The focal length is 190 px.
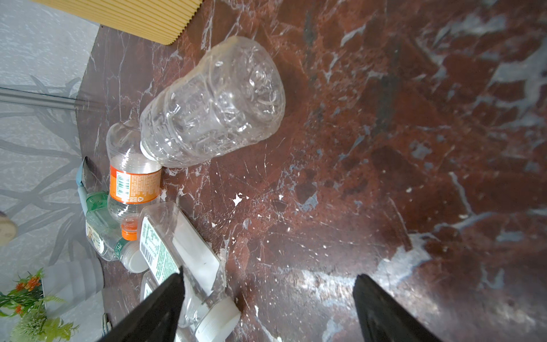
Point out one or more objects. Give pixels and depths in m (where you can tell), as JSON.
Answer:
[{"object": "clear bottle", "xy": [213, 100]}, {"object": "orange-labelled bottle", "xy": [133, 183], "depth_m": 0.237}]

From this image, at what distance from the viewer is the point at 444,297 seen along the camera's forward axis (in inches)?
3.86

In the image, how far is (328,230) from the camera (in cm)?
13.3

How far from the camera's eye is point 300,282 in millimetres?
150

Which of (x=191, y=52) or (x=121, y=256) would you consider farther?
(x=121, y=256)

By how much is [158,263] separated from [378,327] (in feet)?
0.727

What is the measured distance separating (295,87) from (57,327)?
0.734 m

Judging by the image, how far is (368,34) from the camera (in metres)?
0.109

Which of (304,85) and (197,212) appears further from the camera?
(197,212)

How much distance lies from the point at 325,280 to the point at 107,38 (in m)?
0.547

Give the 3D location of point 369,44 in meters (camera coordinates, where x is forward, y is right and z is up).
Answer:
(0.110, 0.059, 0.068)

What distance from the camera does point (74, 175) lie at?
666 mm

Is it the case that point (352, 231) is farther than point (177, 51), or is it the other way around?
point (177, 51)

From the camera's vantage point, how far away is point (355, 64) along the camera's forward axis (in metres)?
0.115

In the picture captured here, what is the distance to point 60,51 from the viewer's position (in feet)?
1.625

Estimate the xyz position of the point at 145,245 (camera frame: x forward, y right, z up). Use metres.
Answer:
(0.232, -0.145, -0.082)

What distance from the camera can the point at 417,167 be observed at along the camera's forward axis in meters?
0.101

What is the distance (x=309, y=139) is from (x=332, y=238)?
0.066m
